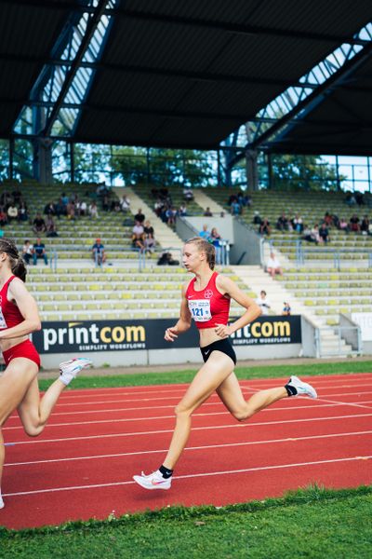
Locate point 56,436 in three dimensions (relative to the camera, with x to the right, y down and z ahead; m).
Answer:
(-1.79, 2.16, 9.59)

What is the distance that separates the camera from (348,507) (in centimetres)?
535

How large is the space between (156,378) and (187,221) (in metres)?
17.9

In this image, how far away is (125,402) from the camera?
1362 cm

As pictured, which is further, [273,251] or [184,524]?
[273,251]

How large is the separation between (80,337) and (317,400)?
1097 cm

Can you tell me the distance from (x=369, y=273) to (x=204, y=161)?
621 inches

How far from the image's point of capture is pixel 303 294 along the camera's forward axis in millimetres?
29344

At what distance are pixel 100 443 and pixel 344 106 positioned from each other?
33.2 m

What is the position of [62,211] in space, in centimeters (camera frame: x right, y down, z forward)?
(-604, -331, 3409)

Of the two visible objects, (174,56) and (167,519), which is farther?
(174,56)

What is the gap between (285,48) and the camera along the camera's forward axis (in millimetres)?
30359

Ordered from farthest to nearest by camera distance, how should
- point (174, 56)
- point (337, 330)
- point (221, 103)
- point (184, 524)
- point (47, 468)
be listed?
point (221, 103) > point (174, 56) > point (337, 330) > point (47, 468) > point (184, 524)

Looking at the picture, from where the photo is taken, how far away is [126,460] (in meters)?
7.66

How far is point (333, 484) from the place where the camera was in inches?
246

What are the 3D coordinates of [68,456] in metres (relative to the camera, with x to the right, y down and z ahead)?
(-1.37, 2.05, 8.09)

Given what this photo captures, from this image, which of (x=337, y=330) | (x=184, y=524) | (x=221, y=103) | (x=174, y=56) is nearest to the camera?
(x=184, y=524)

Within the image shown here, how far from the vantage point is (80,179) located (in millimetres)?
41500

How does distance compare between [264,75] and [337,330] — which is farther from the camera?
[264,75]

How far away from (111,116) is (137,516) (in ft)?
111

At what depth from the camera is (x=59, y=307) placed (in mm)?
24609

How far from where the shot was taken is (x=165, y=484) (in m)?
5.87

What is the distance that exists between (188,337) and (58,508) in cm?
1777
